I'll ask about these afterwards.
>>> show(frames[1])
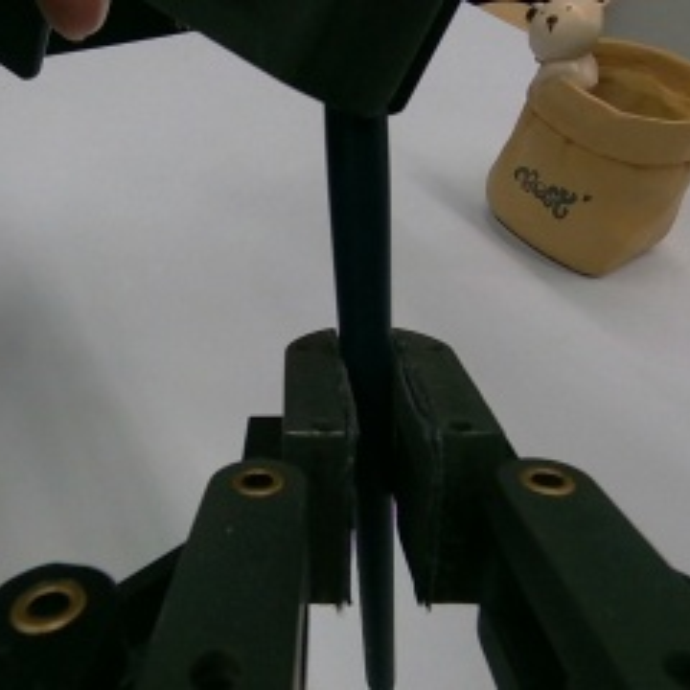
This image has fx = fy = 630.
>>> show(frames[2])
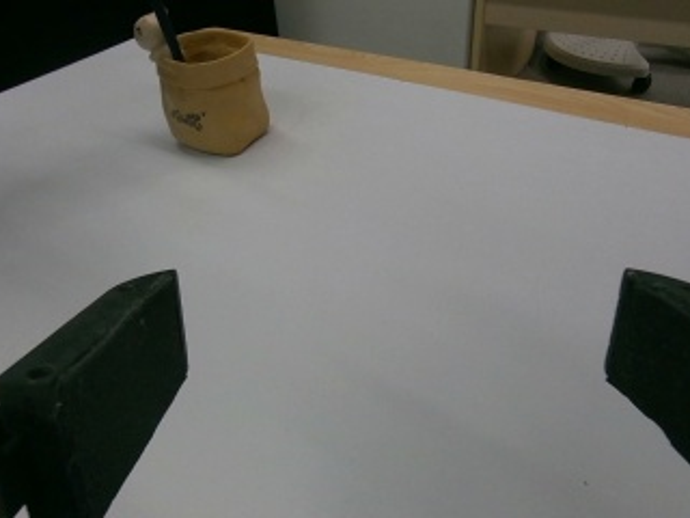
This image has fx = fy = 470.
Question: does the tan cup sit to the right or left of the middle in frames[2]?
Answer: left

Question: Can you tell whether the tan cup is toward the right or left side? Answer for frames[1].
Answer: right

